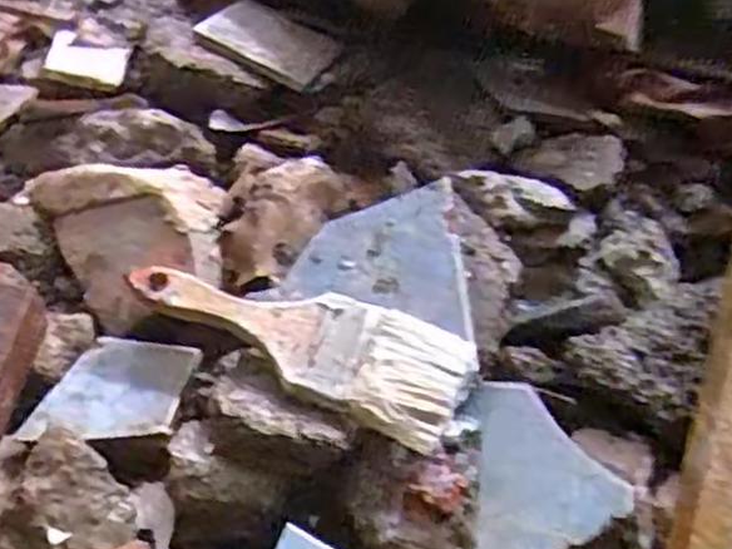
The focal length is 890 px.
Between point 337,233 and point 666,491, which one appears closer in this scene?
point 666,491

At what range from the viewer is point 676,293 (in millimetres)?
521

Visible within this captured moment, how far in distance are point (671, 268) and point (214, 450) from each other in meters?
0.286

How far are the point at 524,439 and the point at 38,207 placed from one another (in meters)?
0.333

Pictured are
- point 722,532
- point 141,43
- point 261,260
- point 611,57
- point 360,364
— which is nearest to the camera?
point 722,532

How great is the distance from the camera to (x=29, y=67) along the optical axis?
650 mm

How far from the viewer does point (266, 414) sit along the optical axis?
0.459 m

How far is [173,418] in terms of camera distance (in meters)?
0.483

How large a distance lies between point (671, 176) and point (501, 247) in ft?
0.441

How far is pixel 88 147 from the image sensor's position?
59.5 centimetres

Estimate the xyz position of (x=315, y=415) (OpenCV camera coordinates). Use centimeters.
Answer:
(-2.6, 7.2, 45.9)

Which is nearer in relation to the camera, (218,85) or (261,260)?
(261,260)

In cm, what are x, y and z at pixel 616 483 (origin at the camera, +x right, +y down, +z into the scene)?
(12.5, 10.4, 45.0)

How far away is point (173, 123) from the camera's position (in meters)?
0.592

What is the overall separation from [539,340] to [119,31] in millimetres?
396

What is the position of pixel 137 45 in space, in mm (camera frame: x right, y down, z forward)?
(-169, -169, 656)

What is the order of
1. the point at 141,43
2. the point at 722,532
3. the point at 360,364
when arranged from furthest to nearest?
the point at 141,43 > the point at 360,364 > the point at 722,532

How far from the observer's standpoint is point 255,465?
45.5 cm

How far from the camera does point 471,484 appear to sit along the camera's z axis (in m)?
0.447

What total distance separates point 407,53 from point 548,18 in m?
0.116

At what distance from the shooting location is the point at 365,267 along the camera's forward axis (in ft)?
1.705

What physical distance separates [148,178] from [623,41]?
322mm
